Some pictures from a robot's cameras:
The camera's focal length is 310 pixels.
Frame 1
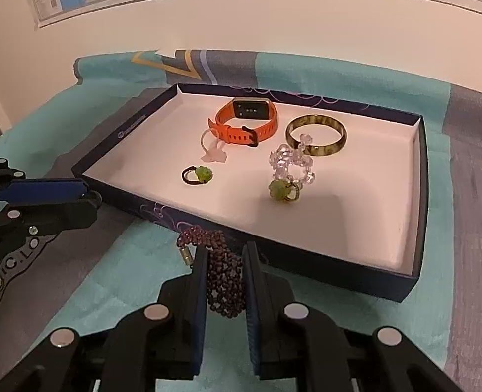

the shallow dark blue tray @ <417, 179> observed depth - 22.6 centimeters
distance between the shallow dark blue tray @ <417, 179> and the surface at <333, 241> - 9.6 centimeters
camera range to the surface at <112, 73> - 51.4 centimeters
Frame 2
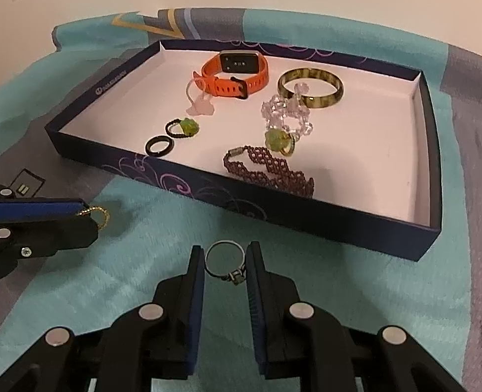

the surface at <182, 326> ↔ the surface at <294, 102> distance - 20.2 centimeters
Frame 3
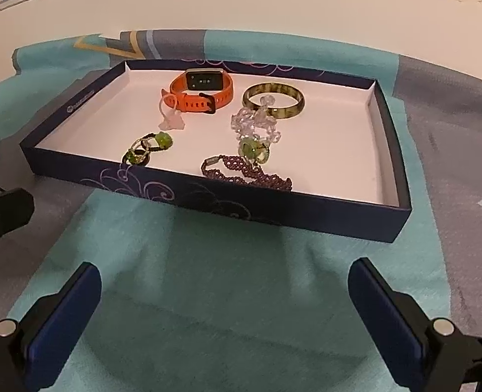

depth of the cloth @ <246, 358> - 13.2 centimeters
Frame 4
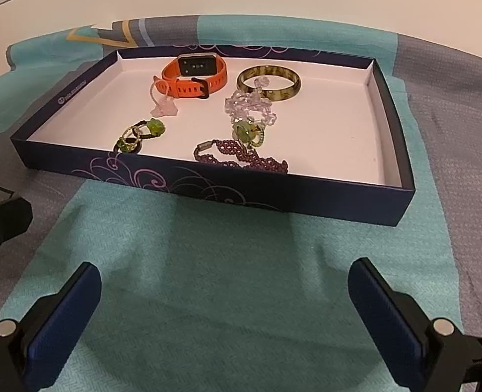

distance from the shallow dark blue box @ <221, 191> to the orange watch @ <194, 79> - 13.4 centimeters
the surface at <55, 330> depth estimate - 6.8 centimeters
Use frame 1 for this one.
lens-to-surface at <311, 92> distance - 36.9 centimeters
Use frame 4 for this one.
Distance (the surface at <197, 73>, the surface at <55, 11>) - 34.5 centimeters
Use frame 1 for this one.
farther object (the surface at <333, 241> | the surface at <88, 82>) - the surface at <88, 82>
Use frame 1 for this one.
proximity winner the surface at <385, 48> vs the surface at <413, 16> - the surface at <413, 16>
